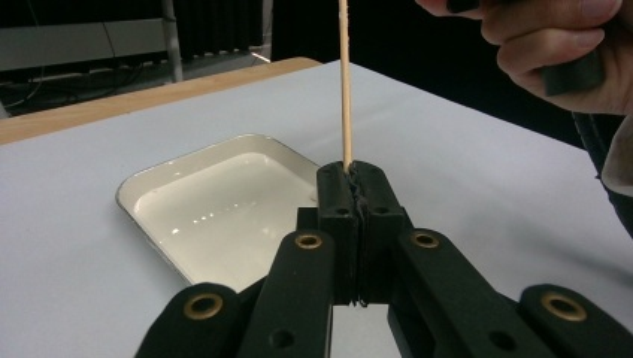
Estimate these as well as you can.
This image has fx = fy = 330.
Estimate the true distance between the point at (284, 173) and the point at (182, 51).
Roughly 2113 millimeters in a straight line.
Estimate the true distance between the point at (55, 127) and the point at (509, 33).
Roughly 441 millimeters in a straight line.
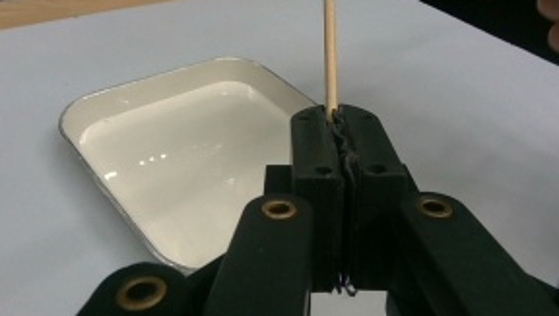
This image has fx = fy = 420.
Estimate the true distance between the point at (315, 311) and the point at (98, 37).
Roughly 280 millimeters in a straight line.
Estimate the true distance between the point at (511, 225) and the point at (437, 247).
Roughly 237 millimeters in a straight line.
